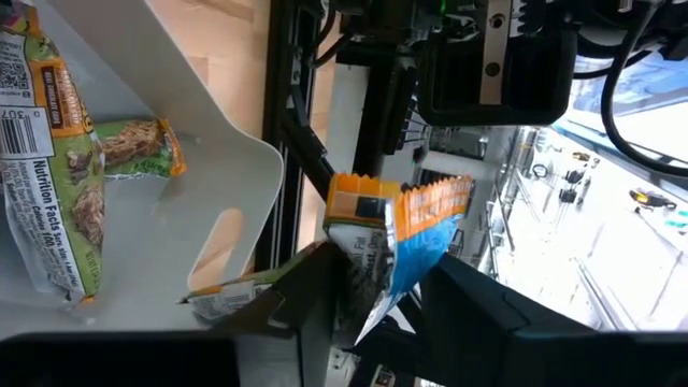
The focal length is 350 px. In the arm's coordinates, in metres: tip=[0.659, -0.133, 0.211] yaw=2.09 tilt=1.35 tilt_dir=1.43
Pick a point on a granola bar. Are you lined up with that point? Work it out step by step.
Granola bar: pixel (398, 242)
Going straight down, the gripper lands at: (32, 165)
Error right in the image ≈ -0.007 m, after correcting for the viewing angle (in raw pixels, the point is right of the landing spot)
Error up in the image ≈ 0.027 m, after correcting for the viewing angle (in raw pixels, the point is below the landing spot)
Image right, in the arm's axes = (cos(yaw), sin(yaw)) = (cos(2.09), sin(2.09)) = (-0.496, 0.868)
Image up, in the arm's axes = (-sin(yaw), cos(yaw)) = (-0.868, -0.496)
Move = error right · image right + error up · image up = -0.007 · (-0.496, 0.868) + 0.027 · (-0.868, -0.496) = (-0.020, -0.019) m
New position = tip + move = (0.659, -0.133) + (-0.020, -0.019) = (0.639, -0.152) m
Distance to move = √((-0.020)² + (-0.019)²) = 0.028 m
Lined up (within 0.02 m)? 0.028 ≥ 0.02, so no
